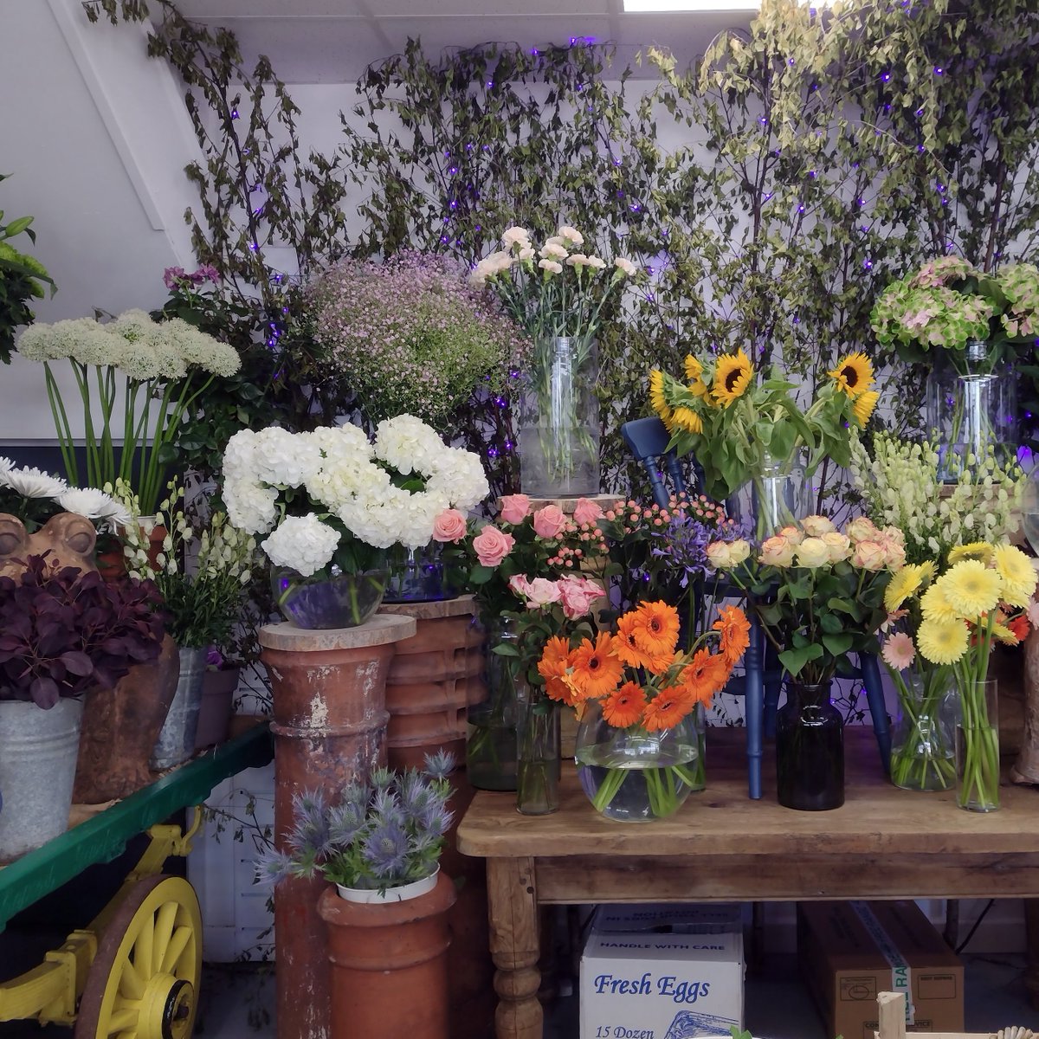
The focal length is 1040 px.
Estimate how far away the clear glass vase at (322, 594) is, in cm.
205.1
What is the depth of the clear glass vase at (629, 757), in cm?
197.9
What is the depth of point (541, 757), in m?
2.04
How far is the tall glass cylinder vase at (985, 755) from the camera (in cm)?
201.8
